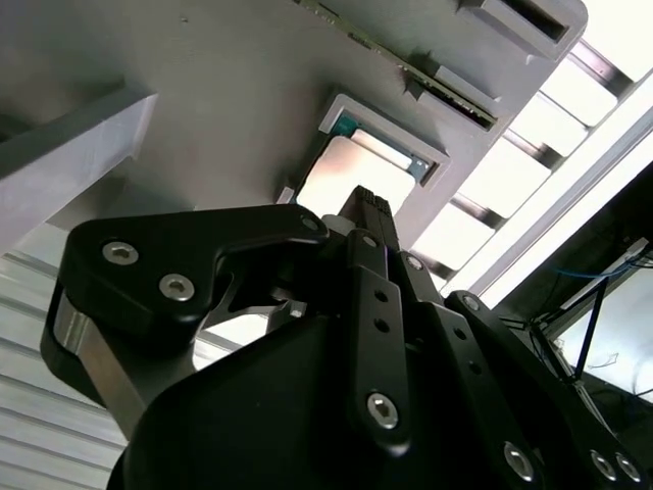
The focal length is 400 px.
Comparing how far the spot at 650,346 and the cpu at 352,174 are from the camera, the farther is the spot at 650,346.
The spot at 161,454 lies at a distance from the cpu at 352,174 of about 14.1 cm.
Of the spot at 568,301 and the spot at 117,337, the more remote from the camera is the spot at 568,301.
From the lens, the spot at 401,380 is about 7.4 cm away.
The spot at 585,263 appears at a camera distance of 119.5 cm.
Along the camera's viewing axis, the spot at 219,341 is 26.5 cm out.
